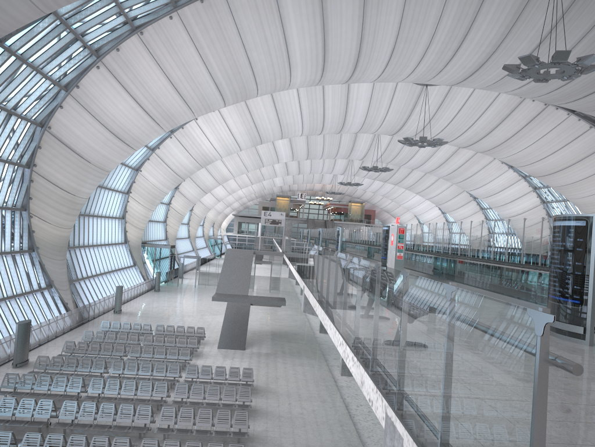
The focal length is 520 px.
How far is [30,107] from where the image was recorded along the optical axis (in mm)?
24180

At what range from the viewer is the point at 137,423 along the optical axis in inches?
633

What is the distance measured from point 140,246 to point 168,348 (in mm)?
26908

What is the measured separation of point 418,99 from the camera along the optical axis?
44.2m

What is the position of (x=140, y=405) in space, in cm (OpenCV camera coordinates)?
(-461, 537, 1518)

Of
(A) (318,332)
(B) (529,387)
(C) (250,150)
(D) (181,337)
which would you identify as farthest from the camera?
(C) (250,150)

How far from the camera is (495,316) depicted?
91.3 inches

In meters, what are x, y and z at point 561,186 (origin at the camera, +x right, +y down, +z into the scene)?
(26.42, -3.70, 51.67)

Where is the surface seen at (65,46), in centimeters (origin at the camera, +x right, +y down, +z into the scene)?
(-1006, -766, 2239)

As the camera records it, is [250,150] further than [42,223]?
Yes

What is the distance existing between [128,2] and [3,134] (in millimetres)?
8229

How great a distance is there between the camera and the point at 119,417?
15.0 metres

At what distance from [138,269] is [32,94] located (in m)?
27.0

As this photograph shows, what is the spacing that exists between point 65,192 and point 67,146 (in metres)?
3.04

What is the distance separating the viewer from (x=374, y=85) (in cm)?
4285

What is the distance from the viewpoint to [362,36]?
90.3ft

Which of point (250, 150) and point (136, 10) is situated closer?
point (136, 10)

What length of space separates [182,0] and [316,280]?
18.2 metres

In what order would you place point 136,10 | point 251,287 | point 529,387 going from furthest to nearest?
1. point 251,287
2. point 136,10
3. point 529,387

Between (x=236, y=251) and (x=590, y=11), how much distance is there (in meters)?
23.0

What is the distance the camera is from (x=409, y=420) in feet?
11.4

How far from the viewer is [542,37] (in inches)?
1089

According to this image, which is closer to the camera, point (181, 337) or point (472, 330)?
point (472, 330)
